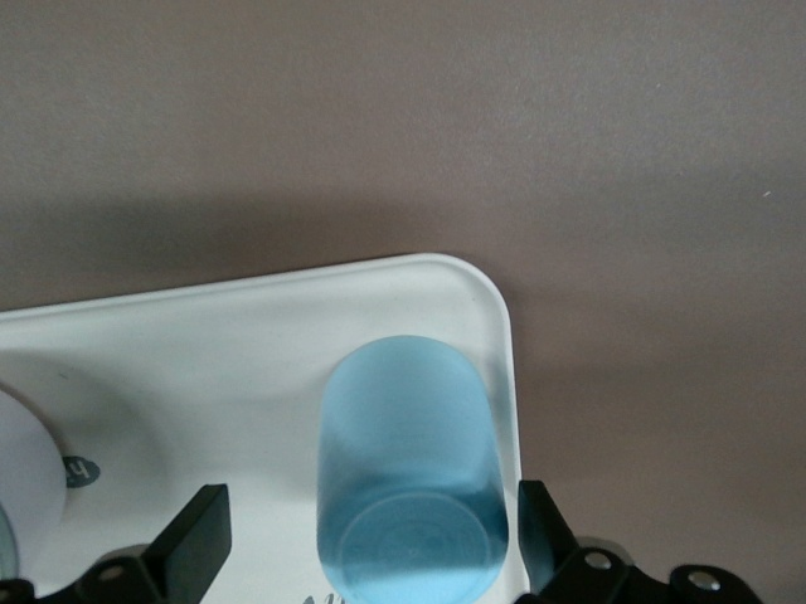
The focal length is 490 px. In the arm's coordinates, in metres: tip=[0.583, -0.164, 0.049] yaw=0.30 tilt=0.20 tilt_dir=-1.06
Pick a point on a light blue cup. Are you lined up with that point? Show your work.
Light blue cup: pixel (409, 459)
Where the gripper would land: (376, 491)
Offset right in the image ≈ 0.011 m
Offset up in the image ≈ 0.026 m
Image right, in the arm's axes = (cos(yaw), sin(yaw)) = (cos(0.30), sin(0.30)) = (0.955, 0.296)
Image up, in the arm's axes = (-sin(yaw), cos(yaw)) = (-0.296, 0.955)
Move = offset right × image right + offset up × image up = 0.011 × (0.955, 0.296) + 0.026 × (-0.296, 0.955) = (0.003, 0.028) m
Target = tip + move = (0.583, -0.164) + (0.003, 0.028) = (0.586, -0.136) m
Distance to move = √(0.003² + 0.028²) = 0.028 m
Lined up (within 0.02 m)? 0.028 ≥ 0.02, so no
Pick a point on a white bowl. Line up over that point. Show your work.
White bowl: pixel (25, 467)
Where the gripper would land: (376, 491)
Offset right in the image ≈ -0.135 m
Offset up in the image ≈ -0.002 m
Image right, in the arm's axes = (cos(yaw), sin(yaw)) = (cos(0.30), sin(0.30)) = (0.955, 0.296)
Image up, in the arm's axes = (-sin(yaw), cos(yaw)) = (-0.296, 0.955)
Move = offset right × image right + offset up × image up = -0.135 × (0.955, 0.296) + (-0.002) × (-0.296, 0.955) = (-0.128, -0.042) m
Target = tip + move = (0.583, -0.164) + (-0.128, -0.042) = (0.455, -0.206) m
Distance to move = √((-0.128)² + (-0.042)²) = 0.135 m
Already lined up (within 0.02 m)? 0.135 ≥ 0.02, so no
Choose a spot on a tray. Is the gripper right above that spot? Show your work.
Tray: pixel (189, 365)
Where the gripper would land: (376, 491)
Offset right in the image ≈ -0.079 m
Offset up in the image ≈ 0.025 m
Image right, in the arm's axes = (cos(yaw), sin(yaw)) = (cos(0.30), sin(0.30)) = (0.955, 0.296)
Image up, in the arm's axes = (-sin(yaw), cos(yaw)) = (-0.296, 0.955)
Move = offset right × image right + offset up × image up = -0.079 × (0.955, 0.296) + 0.025 × (-0.296, 0.955) = (-0.083, 0.000) m
Target = tip + move = (0.583, -0.164) + (-0.083, 0.000) = (0.500, -0.164) m
Distance to move = √((-0.083)² + 0.000²) = 0.083 m
Lined up (within 0.02 m)? 0.083 ≥ 0.02, so no
